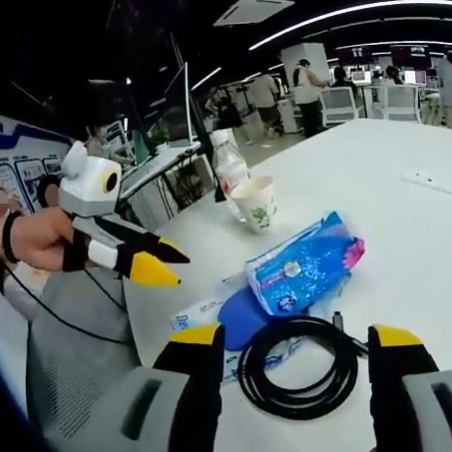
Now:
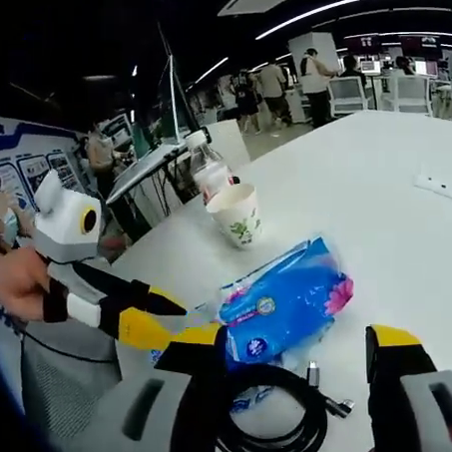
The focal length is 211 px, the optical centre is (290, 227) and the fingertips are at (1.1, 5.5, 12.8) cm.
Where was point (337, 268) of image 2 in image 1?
[349, 235]
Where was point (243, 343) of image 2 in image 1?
[274, 301]
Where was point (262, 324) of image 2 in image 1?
[290, 285]
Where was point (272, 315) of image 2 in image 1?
[298, 276]
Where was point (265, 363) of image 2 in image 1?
[296, 315]
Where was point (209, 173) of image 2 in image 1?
[230, 167]
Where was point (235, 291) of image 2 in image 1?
[263, 261]
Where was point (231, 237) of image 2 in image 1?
[251, 223]
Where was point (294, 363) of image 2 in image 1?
[321, 313]
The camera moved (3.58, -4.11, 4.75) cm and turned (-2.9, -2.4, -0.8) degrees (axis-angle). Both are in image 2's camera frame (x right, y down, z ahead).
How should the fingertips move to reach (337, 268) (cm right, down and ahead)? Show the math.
Match in image 1: (349, 235)
Lens distortion: small
Without the rotation = (349, 235) rotated by (2.9, 2.4, 0.8) degrees = (359, 225)
Disparity in y = 225 - 268 = -43 px
Pixels from centre = 225 - 227 = -2 px
Depth = (focal length × move down - pixels from centre × move ahead) / disparity = (211 × (-4.11) - (-2) × 4.75) / (-43) = (-867.21 - (-9.5)) / (-43) = -857.71 / (-43) = 19.9 cm
Right of the camera ≈ 4.5 cm
Down from the camera ≈ 4.1 cm
Offset = (right, down, depth) - fingertips = (4.5, 4.1, 19.9) - (1.1, 5.5, 12.8) = (3.4, -1.4, 7.1) cm
Would closing now pinch that exact spot? no
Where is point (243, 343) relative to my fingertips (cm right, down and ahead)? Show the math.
Match in image 1: (274, 301)
Lens distortion: too large to triangulate
Depth ≈ 17.4 cm
Right of the camera ≈ -4.4 cm
Down from the camera ≈ 11.0 cm
Offset = (right, down, depth) - fingertips = (-4.4, 11.0, 17.4) - (1.1, 5.5, 12.8) = (-5.5, 5.5, 4.6) cm
Would closing now pinch that exact spot? no
